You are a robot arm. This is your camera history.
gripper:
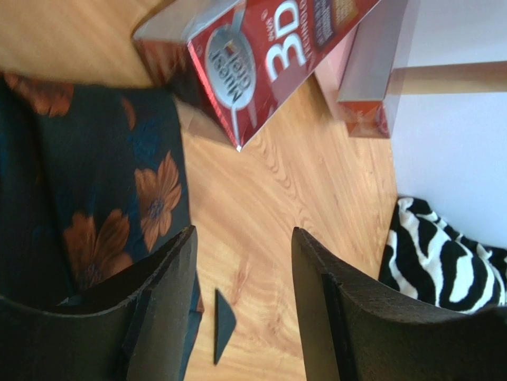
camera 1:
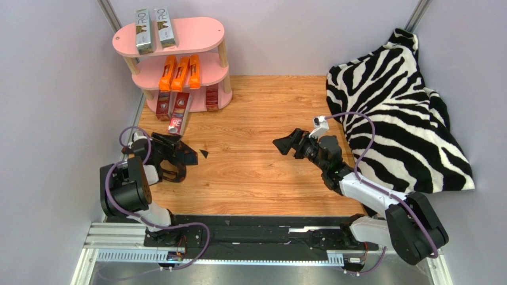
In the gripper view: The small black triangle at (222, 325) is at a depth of 23 cm.
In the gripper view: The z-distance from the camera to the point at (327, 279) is 9 cm.
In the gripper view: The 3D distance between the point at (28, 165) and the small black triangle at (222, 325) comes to 17 cm.
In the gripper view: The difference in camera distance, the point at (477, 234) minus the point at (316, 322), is 77 cm.
